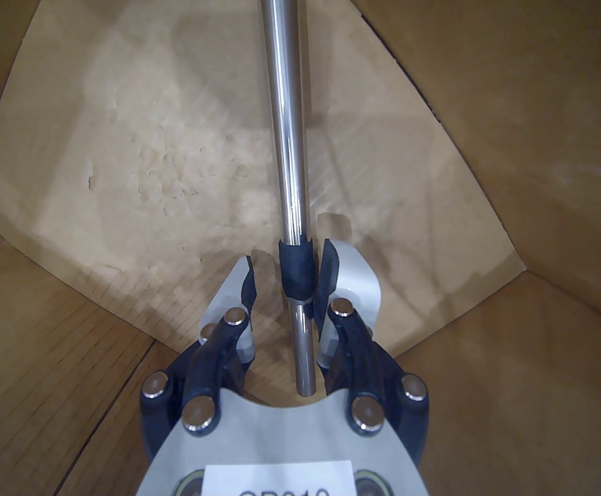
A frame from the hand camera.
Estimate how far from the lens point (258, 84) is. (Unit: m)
0.108
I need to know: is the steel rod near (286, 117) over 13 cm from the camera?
no
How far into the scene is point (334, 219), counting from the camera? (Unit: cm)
13.8
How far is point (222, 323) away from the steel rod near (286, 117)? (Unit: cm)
9.2
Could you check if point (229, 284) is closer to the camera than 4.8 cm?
no
